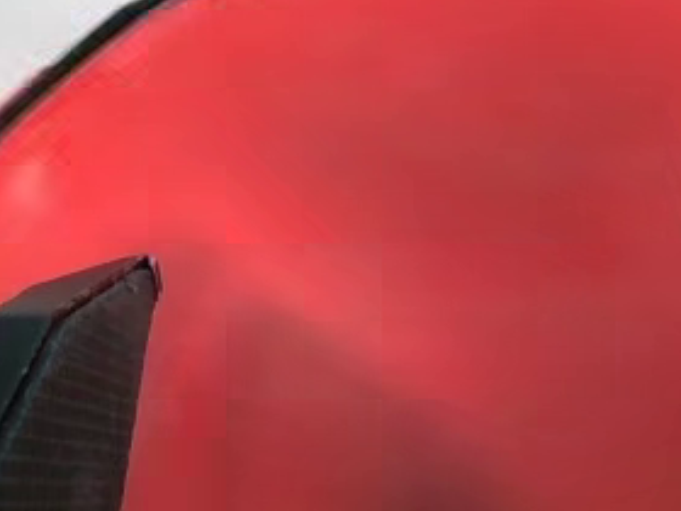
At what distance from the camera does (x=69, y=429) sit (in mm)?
79

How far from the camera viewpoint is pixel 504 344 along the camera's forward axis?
3.52 inches

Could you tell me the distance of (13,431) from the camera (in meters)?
0.068

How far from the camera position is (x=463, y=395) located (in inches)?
3.39

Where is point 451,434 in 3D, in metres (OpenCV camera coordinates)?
(0.010, 0.015, 0.083)

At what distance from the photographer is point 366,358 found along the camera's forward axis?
91 mm

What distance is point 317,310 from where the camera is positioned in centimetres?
9.5

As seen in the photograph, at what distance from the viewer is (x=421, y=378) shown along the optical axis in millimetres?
88

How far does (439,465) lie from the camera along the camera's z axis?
0.081m

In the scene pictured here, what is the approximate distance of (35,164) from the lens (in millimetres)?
129
